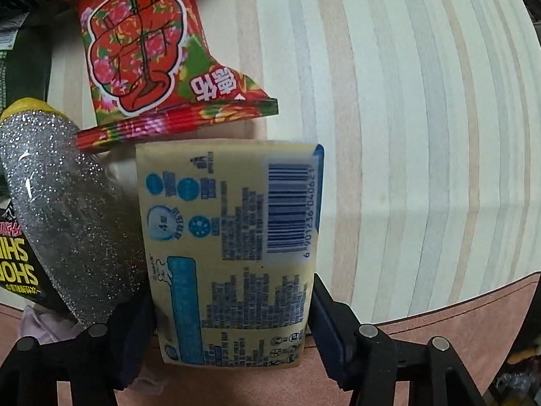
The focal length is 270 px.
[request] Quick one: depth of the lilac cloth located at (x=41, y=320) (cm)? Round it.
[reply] 13cm
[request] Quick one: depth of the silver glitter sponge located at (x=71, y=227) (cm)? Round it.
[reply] 10cm
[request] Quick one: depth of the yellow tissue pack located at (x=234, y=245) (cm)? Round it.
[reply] 8cm
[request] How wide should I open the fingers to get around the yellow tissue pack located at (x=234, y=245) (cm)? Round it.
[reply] 6cm
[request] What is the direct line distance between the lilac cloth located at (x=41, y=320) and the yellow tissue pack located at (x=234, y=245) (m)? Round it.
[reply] 0.15m
